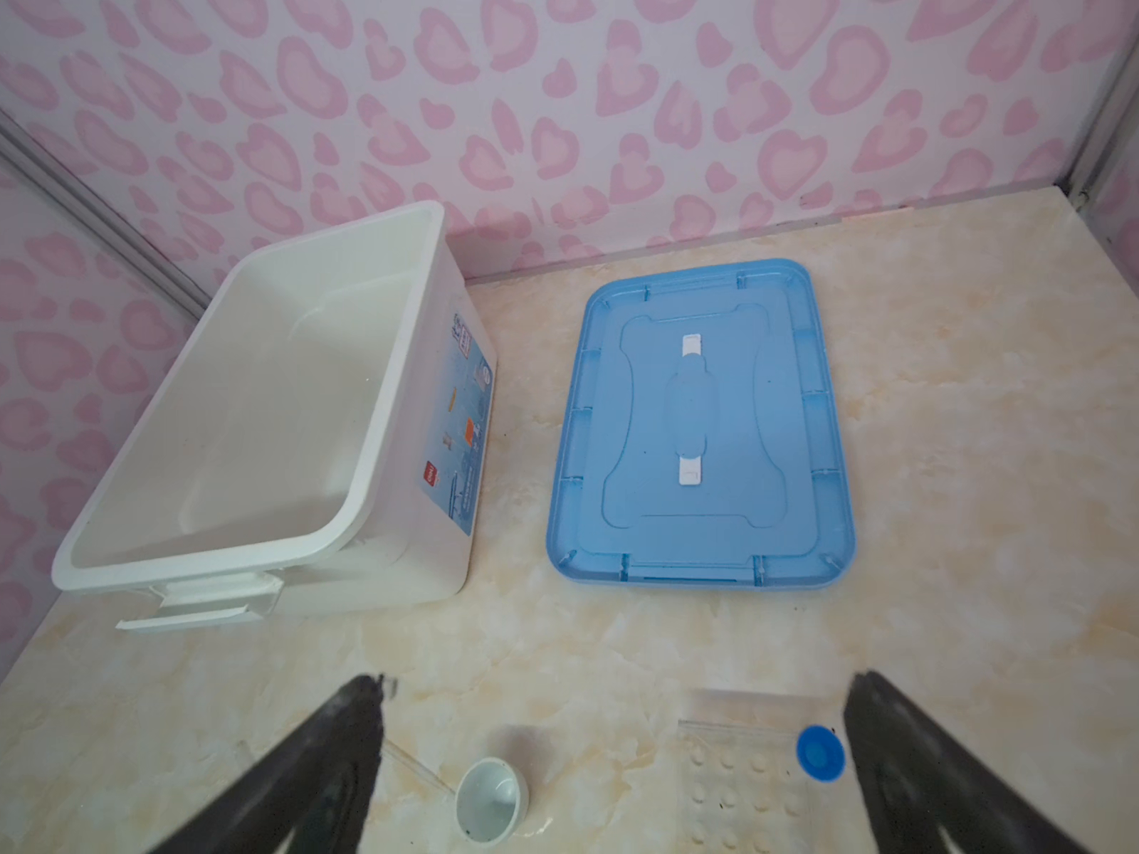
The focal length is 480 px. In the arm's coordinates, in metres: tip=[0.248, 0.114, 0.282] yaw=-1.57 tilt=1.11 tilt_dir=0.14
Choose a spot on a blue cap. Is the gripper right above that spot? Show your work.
Blue cap: pixel (817, 745)
Where the gripper would land: (719, 764)
Gap right in the picture ≈ 0.048 m
Gap up in the picture ≈ -0.001 m
Picture right, in the arm's axes = (cos(yaw), sin(yaw)) = (cos(-1.57), sin(-1.57)) = (0.001, -1.000)
Picture up, in the arm's axes = (-sin(yaw), cos(yaw)) = (1.000, 0.001)
Move = gap right · picture right + gap up · picture up = 0.048 · (0.001, -1.000) + (-0.001) · (1.000, 0.001) = (-0.001, -0.048) m
New position = tip + move = (0.248, 0.114) + (-0.001, -0.048) = (0.247, 0.066) m
Length of the move = √((-0.001)² + (-0.048)²) = 0.048 m
Lined up (within 0.02 m)? 0.048 ≥ 0.02, so no
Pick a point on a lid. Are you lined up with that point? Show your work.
Lid: pixel (698, 478)
Where the gripper would land: (719, 764)
Gap right in the picture ≈ 0.009 m, after correcting for the viewing angle (in raw pixels, the point is left of the landing spot)
Gap up in the picture ≈ 0.194 m
Picture right, in the arm's axes = (cos(yaw), sin(yaw)) = (cos(-1.57), sin(-1.57)) = (0.001, -1.000)
Picture up, in the arm's axes = (-sin(yaw), cos(yaw)) = (1.000, 0.001)
Move = gap right · picture right + gap up · picture up = 0.009 · (0.001, -1.000) + 0.194 · (1.000, 0.001) = (0.194, -0.009) m
New position = tip + move = (0.248, 0.114) + (0.194, -0.009) = (0.442, 0.105) m
Length of the move = √(0.194² + (-0.009)²) = 0.194 m
Lined up (within 0.02 m)? 0.194 ≥ 0.02, so no
